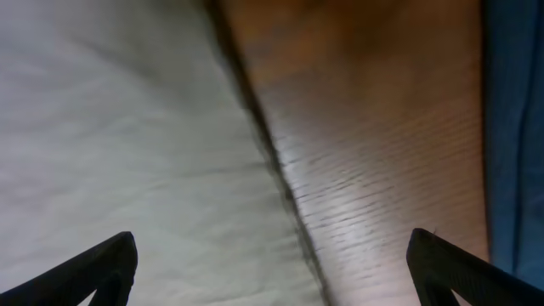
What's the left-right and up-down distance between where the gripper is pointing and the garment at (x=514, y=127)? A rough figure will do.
4 inches right, 1 inch up

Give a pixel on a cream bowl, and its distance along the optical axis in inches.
This image doesn't seem to have a cream bowl in it.

